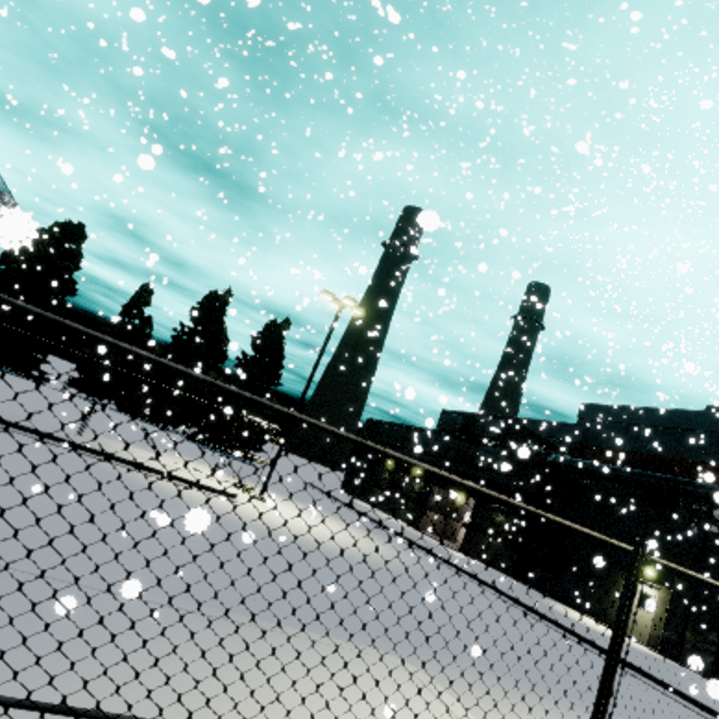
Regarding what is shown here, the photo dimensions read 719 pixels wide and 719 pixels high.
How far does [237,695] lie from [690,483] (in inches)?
963

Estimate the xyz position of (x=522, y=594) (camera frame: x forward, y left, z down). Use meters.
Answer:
(27.38, -7.70, 10.71)

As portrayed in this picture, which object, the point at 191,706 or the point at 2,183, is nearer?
the point at 191,706

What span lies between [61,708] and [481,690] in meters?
10.3

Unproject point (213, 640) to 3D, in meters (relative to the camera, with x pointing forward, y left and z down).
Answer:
(8.42, 1.83, 3.66)

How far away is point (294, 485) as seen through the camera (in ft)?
155

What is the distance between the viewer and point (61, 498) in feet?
48.8

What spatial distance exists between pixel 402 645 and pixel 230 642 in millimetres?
5182

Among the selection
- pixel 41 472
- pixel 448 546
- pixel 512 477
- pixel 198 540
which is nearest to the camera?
pixel 198 540

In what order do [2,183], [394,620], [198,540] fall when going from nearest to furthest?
[394,620] → [198,540] → [2,183]

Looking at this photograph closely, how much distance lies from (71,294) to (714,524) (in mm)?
57291

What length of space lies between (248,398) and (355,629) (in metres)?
10.7

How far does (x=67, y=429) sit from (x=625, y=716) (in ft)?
74.0

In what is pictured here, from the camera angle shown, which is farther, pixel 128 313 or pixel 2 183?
pixel 2 183

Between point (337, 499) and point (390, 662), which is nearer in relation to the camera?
point (390, 662)

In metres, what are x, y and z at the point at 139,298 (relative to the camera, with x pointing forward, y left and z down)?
(56.09, 19.33, -5.81)

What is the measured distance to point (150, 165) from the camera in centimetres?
646

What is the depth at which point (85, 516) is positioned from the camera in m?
13.9

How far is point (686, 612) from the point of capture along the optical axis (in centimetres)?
2457

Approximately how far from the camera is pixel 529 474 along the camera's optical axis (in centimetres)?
3687

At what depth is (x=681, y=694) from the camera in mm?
17239

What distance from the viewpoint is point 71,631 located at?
7246 mm

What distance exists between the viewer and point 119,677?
6555mm
